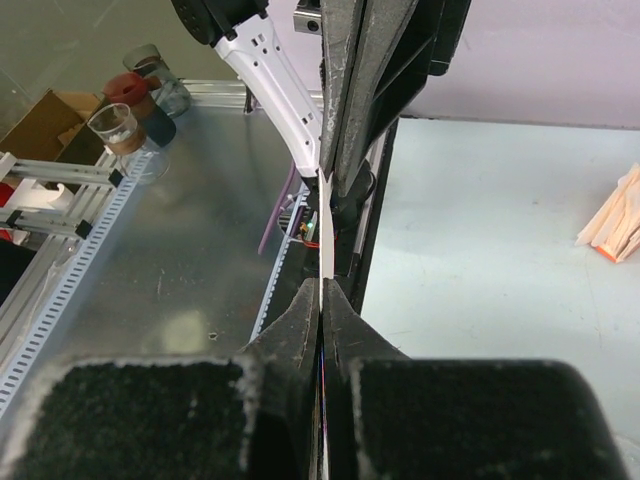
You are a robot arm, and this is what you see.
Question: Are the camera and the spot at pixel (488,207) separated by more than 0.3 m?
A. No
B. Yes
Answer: B. Yes

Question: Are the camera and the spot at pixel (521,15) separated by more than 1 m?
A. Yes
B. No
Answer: B. No

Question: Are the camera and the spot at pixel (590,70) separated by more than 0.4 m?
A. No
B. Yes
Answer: B. Yes

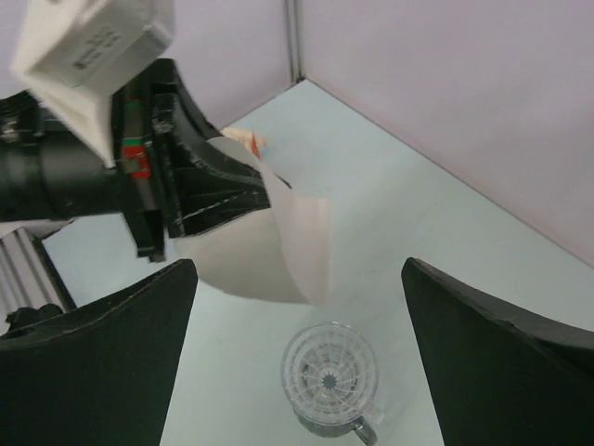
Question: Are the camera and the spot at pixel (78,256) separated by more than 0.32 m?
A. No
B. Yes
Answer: B. Yes

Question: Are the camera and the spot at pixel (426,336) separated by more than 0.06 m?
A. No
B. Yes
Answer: B. Yes

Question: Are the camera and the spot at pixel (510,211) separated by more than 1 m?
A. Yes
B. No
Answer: B. No

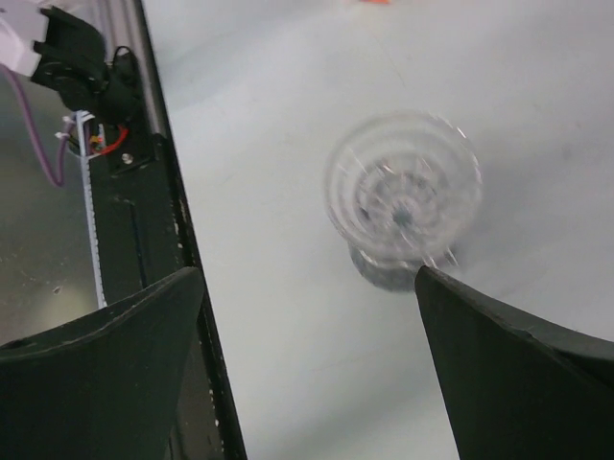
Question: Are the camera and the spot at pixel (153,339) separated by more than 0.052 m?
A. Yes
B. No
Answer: A. Yes

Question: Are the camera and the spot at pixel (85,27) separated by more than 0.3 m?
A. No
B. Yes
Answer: B. Yes

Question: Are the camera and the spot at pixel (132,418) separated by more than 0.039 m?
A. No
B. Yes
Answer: B. Yes

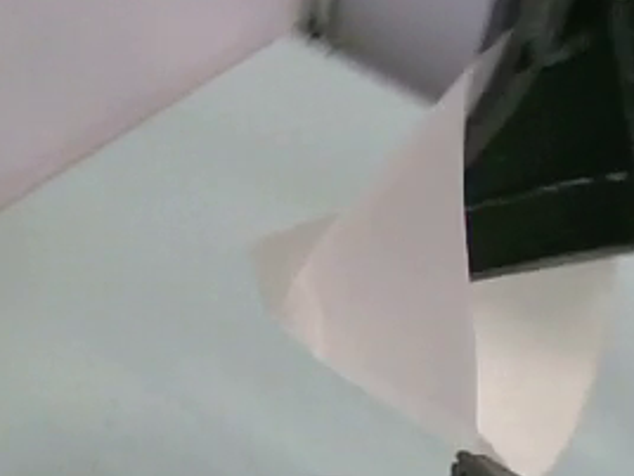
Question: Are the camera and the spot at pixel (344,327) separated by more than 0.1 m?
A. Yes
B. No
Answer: A. Yes

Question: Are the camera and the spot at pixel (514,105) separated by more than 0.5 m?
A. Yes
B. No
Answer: B. No

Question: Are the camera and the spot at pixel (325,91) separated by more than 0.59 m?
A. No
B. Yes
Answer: B. Yes

